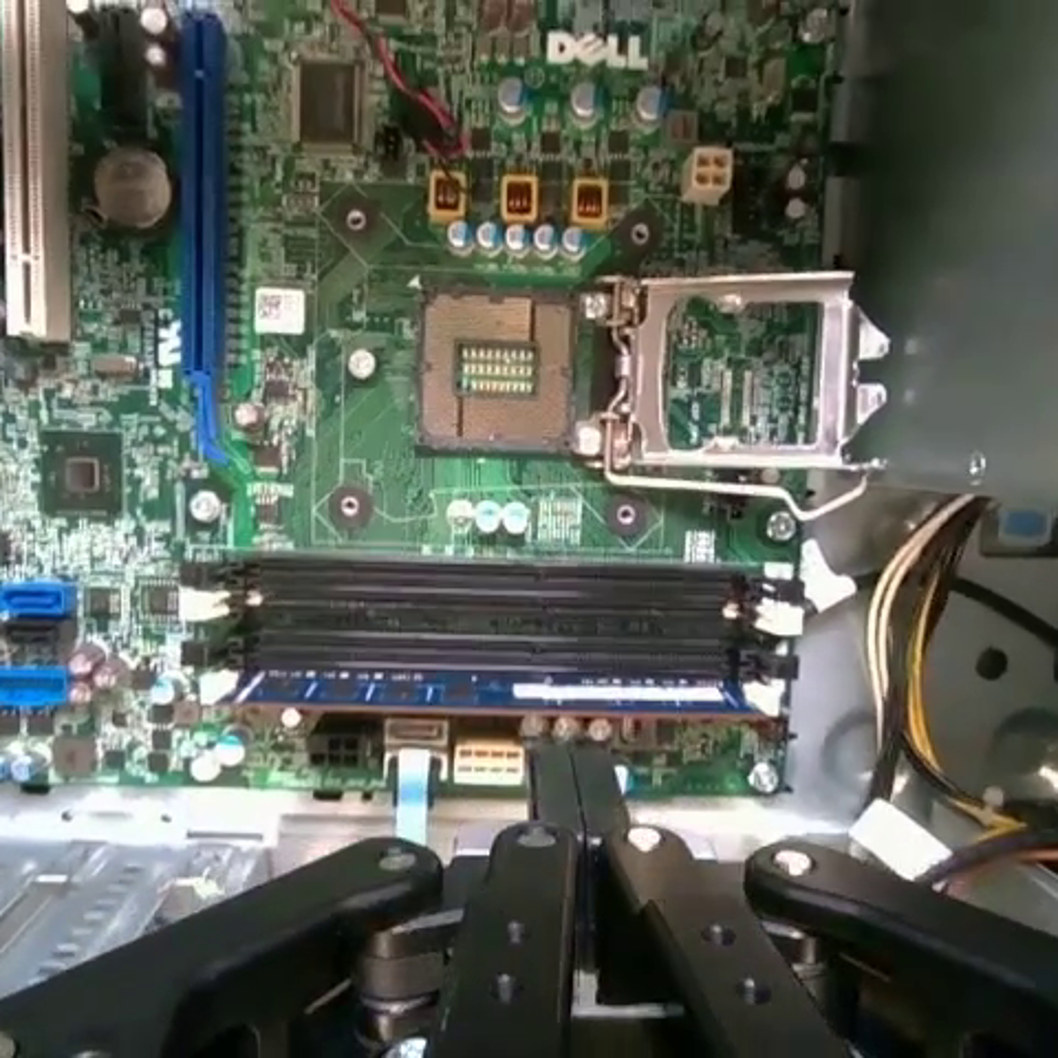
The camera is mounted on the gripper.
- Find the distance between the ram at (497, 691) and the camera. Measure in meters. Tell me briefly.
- Seen from the camera, the ram at (497, 691) lies at a depth of 0.224 m.
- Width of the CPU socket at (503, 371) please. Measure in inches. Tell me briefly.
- To grasp the CPU socket at (503, 371), the gripper must open about 1.5 in.
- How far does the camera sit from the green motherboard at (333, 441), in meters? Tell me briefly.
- The camera is separated from the green motherboard at (333, 441) by 0.234 m.
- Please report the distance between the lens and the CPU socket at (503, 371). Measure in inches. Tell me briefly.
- The CPU socket at (503, 371) sits 9.2 in from the camera.
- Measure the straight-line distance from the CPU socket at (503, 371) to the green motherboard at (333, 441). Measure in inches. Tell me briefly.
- Between the CPU socket at (503, 371) and the green motherboard at (333, 441), the distance is 1.9 in.
